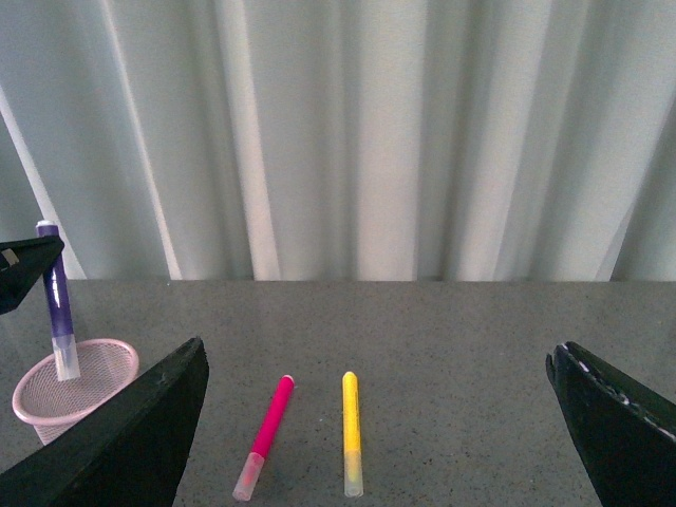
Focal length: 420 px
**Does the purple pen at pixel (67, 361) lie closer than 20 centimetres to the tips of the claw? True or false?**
False.

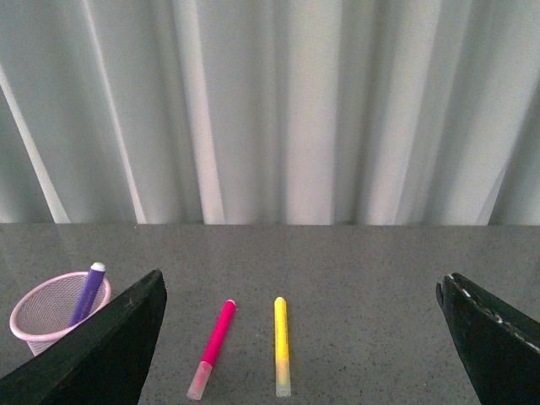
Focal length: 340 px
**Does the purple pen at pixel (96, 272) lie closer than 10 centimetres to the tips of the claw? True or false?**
False.

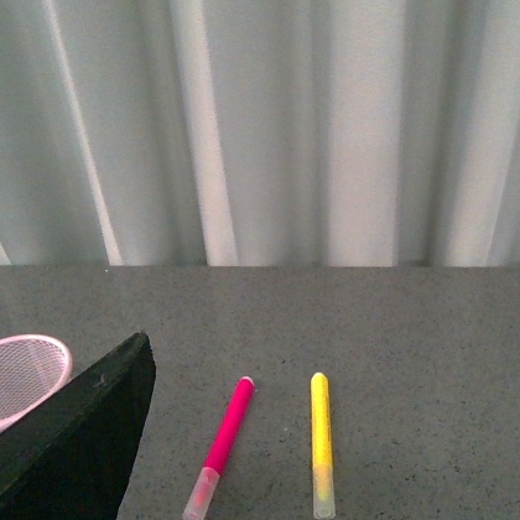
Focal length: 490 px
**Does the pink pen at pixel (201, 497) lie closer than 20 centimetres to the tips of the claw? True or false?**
False.

